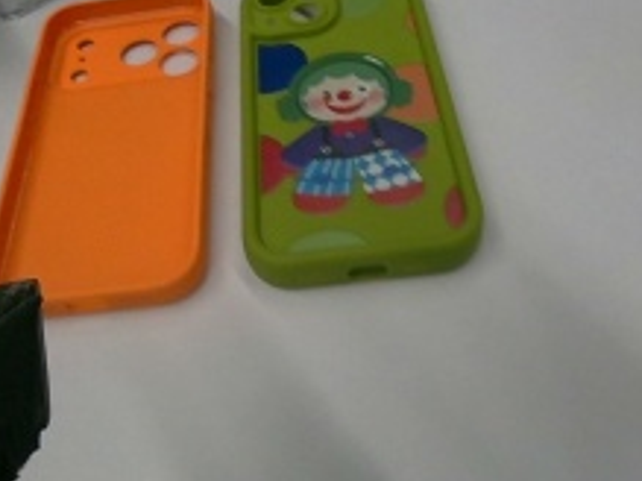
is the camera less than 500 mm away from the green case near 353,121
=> Yes.
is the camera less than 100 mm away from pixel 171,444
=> No.
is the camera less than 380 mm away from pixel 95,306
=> Yes.
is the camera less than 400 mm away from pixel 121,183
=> Yes.
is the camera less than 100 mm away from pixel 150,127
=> No.
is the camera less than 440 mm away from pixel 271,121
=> Yes.
